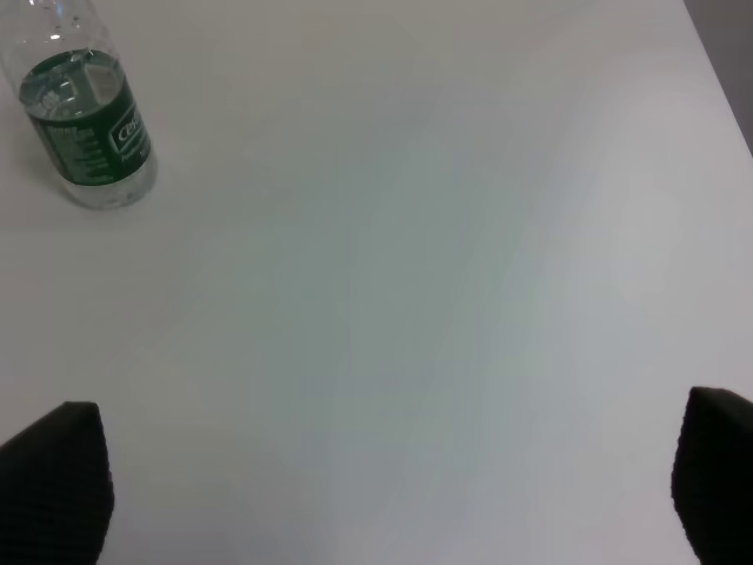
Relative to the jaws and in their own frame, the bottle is 16.0 cm to the left, 0.3 cm up and 29.8 cm forward.
